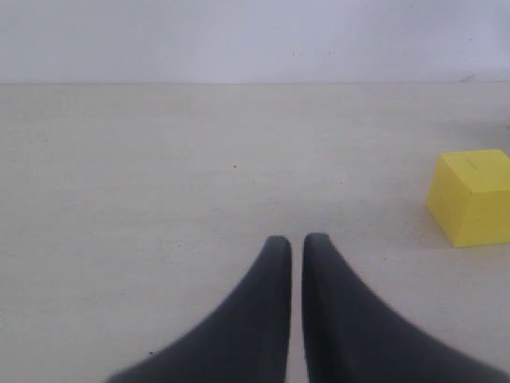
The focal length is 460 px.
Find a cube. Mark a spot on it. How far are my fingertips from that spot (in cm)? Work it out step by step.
Where the fingertips would meet: pixel (303, 285), depth ≈ 12.0 cm
Cube: pixel (481, 195), depth ≈ 36.4 cm
Ahead = object depth − fingertip depth = 36.4 − 12.0 = 24.4 cm
Right of the fingertips ≈ 14.3 cm
Down from the fingertips ≈ -0.6 cm
Total distance = √(ahead² + right² + down²) = √(24.4² + 14.3² + (-0.6)²) = 28.3 cm
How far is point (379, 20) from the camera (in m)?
0.641
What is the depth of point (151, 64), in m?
0.640
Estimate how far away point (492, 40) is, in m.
0.680
